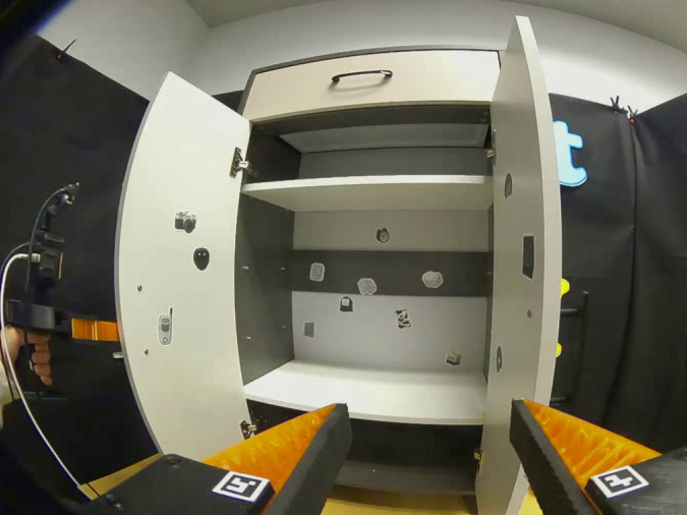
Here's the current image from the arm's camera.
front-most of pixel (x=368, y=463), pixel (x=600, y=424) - pixel (x=368, y=463)
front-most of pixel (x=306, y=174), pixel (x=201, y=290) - pixel (x=201, y=290)
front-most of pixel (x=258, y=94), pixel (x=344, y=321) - pixel (x=258, y=94)
